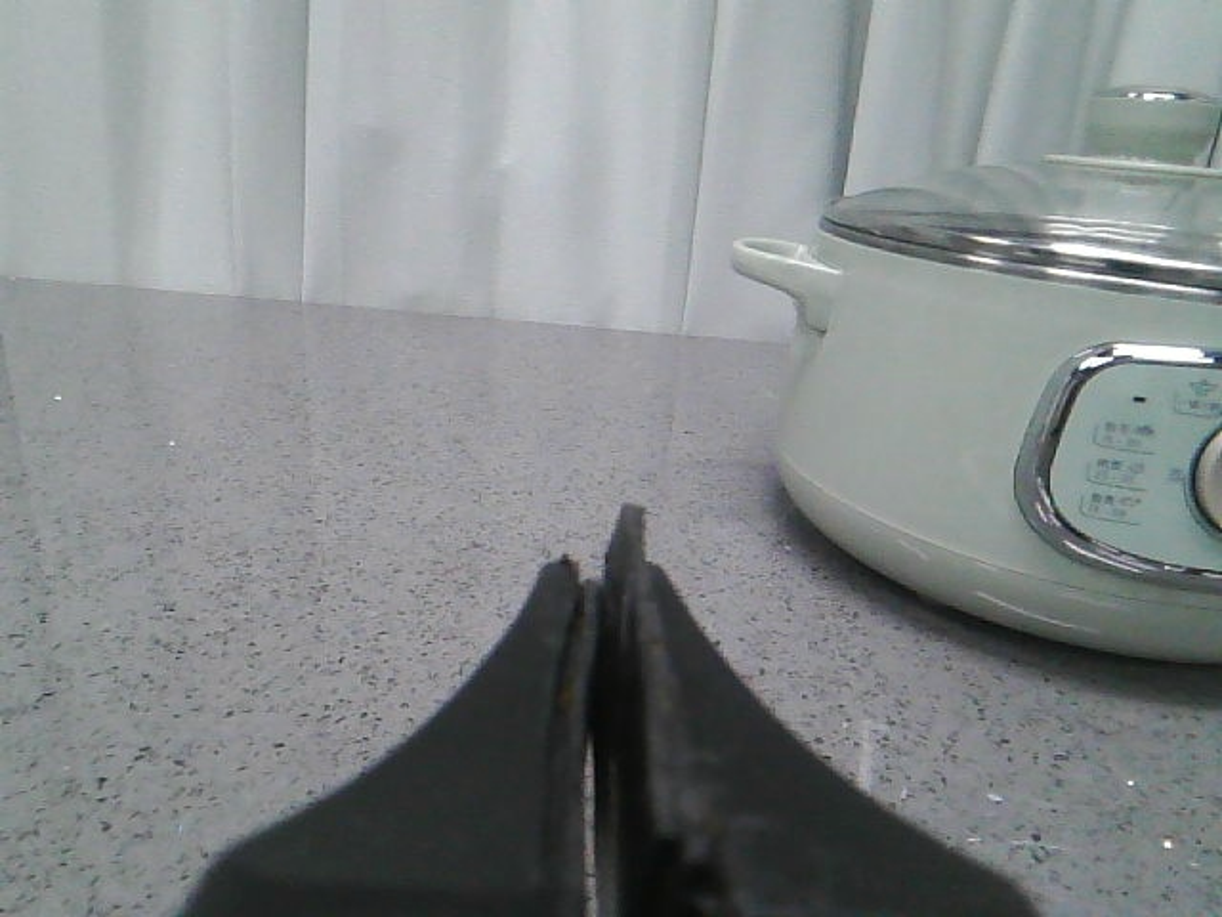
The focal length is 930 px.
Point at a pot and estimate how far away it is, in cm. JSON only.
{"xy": [1003, 402], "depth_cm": 30.4}
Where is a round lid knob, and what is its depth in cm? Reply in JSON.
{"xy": [1135, 123], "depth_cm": 36.0}
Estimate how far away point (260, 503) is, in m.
0.403
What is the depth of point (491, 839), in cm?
6.0
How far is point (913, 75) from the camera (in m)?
0.714
